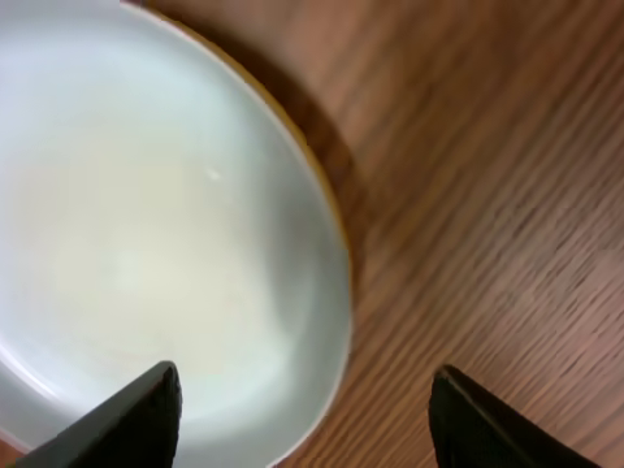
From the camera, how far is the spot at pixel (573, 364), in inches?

approx. 6.2 inches

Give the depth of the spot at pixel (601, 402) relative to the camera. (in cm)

approx. 16.1 centimeters

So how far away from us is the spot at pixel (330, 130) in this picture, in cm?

approx. 13.8 centimeters

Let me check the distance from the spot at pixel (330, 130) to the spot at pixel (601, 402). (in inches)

approx. 5.7 inches

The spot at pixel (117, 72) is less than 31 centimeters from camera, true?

yes

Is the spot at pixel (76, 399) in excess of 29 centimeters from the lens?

no

